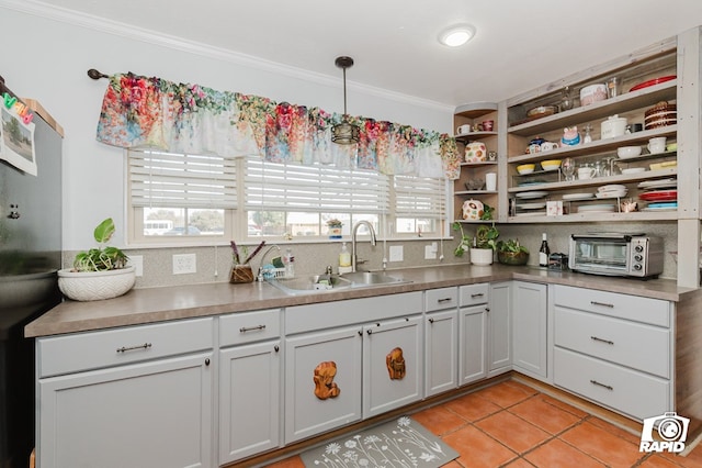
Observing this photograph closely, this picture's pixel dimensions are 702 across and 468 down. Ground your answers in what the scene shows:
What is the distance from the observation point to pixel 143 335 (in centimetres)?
147

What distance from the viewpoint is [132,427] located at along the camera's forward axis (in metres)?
1.46

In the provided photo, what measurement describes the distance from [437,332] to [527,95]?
7.14 ft

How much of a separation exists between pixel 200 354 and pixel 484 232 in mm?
2708

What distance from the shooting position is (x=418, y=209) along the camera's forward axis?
3145 mm

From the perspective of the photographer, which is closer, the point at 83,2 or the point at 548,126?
the point at 83,2

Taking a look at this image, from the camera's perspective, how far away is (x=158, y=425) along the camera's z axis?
1513 mm

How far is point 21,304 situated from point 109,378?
1.44 feet

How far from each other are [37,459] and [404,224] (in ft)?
8.74

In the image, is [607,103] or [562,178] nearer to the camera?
[607,103]

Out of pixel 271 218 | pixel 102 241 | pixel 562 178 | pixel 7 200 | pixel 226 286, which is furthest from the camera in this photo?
pixel 562 178

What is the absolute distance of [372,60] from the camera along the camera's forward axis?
2.37 m

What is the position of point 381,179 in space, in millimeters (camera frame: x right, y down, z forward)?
(262, -472, 2934)

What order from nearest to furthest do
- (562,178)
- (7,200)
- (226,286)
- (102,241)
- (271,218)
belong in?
1. (7,200)
2. (102,241)
3. (226,286)
4. (271,218)
5. (562,178)

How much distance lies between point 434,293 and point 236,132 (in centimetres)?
171

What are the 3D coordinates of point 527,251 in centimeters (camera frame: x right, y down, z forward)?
(165, 16, 317)

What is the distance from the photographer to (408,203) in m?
3.09

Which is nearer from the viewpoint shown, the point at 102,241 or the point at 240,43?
the point at 102,241

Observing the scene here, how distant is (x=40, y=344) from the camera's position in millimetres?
1303

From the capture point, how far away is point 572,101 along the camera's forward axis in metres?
2.78

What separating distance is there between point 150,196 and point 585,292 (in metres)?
2.88

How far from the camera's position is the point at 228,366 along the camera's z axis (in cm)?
165

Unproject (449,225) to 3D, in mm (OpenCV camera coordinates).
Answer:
(964, -81, 3311)
